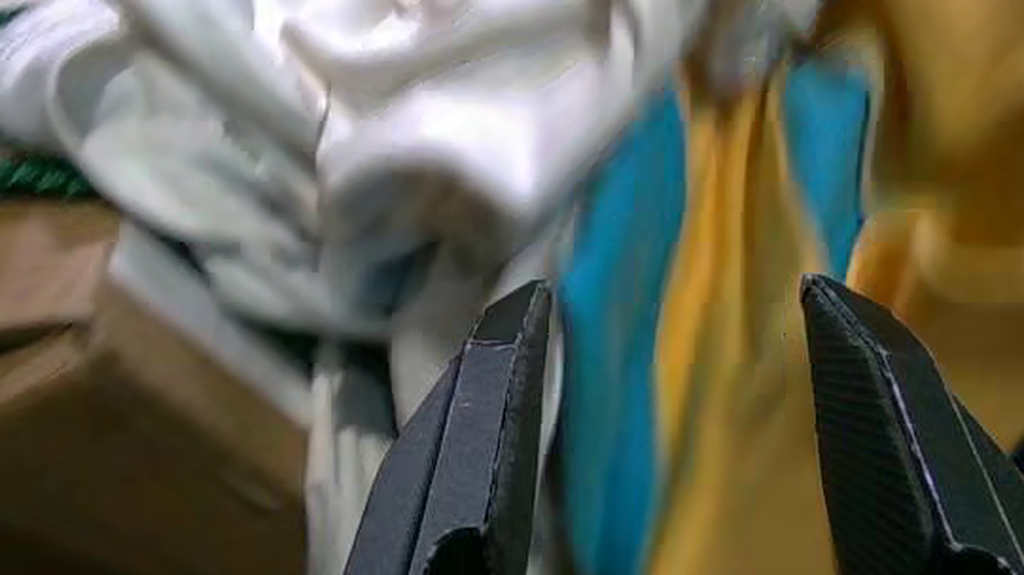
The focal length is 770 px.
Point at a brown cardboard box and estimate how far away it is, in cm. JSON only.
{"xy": [139, 424], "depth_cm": 13.4}
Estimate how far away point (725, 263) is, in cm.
14.3
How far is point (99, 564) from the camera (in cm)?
15.1
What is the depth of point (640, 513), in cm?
12.2
